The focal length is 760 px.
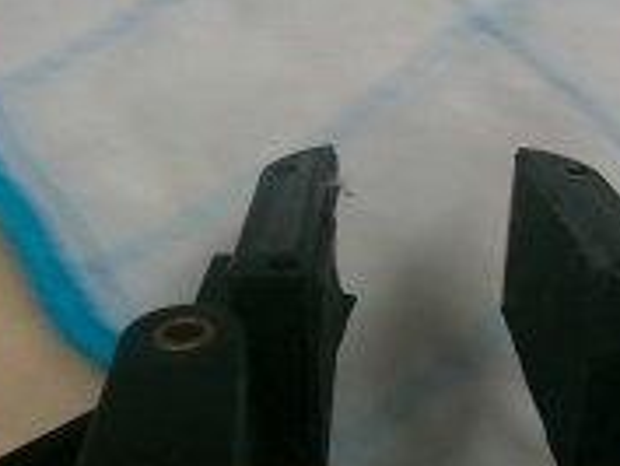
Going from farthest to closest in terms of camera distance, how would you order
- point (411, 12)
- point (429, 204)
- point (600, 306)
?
point (411, 12), point (429, 204), point (600, 306)

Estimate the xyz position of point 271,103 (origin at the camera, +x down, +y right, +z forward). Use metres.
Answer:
(-0.025, -0.007, 0.146)

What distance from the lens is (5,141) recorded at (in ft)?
0.476

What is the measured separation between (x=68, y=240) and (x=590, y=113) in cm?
9.8

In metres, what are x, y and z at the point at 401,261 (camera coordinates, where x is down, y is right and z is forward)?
(0.005, 0.016, 0.129)

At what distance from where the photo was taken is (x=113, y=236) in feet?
0.440

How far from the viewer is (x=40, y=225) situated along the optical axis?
0.136m

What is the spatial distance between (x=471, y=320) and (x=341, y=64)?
5.8 cm

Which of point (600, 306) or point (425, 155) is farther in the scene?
point (425, 155)

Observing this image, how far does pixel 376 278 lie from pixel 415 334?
0.038 ft

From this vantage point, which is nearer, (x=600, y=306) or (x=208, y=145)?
(x=600, y=306)

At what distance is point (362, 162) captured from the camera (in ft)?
0.454

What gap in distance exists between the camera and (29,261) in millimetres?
133

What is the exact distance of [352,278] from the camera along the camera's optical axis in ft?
0.419

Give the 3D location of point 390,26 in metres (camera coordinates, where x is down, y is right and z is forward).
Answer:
(-0.042, 0.017, 0.153)

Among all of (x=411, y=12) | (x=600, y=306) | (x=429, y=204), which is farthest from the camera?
(x=411, y=12)

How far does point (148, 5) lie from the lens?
0.523 feet

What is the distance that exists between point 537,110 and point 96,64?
0.087 m

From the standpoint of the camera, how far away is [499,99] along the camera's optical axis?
0.470 ft

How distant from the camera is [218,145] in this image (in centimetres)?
14.2

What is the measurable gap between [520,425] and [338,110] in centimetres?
6.5

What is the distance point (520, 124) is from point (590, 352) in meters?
0.075
